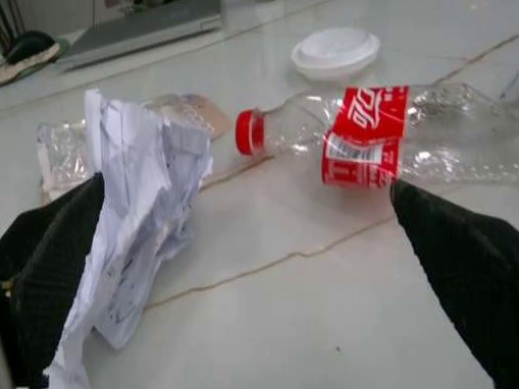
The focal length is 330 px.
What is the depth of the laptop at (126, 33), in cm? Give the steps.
Real span ≈ 29.7 cm
Endpoints: (68, 50), (220, 8)
Span in the image = √((220 - 68)² + (50 - 8)²) = 158 px
Depth = focal length × real span / span in the image = 330 × 29.7 / 158 = 62.0 cm
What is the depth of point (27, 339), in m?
0.075
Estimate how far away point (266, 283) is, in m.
0.215
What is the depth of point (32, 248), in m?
0.083
